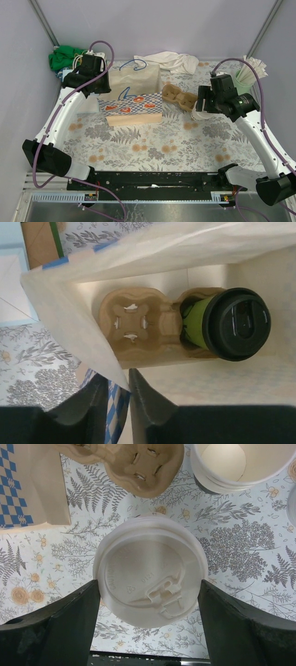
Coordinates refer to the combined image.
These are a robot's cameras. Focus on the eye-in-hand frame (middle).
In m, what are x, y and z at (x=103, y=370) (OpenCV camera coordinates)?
(-0.023, 0.020, 0.120)

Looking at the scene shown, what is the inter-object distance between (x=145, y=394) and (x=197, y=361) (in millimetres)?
276

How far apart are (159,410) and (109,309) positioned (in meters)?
0.284

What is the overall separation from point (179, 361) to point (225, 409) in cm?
33.1

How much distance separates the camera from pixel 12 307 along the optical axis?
0.330 m

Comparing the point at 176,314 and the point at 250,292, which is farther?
the point at 176,314

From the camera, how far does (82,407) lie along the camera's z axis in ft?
0.261

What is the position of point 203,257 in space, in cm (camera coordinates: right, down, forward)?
(7.0, -9.6, 31.1)

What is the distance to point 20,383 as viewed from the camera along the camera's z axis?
35.3 centimetres

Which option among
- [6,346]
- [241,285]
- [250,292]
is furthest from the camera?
[241,285]

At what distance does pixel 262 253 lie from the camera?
1.077 feet

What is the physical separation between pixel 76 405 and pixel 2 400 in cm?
34.9

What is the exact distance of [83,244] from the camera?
1.166 feet

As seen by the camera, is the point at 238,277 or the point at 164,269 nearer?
the point at 164,269

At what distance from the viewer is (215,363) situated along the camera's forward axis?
36.0 centimetres

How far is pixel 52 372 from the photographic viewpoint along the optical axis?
1.191 ft

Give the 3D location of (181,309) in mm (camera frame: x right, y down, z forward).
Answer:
(49, -35, 360)

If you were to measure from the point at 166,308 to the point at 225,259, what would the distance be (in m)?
0.109

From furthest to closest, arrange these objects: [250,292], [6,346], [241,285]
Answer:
[241,285]
[6,346]
[250,292]

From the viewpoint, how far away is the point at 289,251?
0.306 m

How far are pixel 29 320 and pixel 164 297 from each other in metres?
0.208

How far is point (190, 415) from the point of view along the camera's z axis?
33mm

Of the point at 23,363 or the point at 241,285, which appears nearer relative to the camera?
the point at 23,363
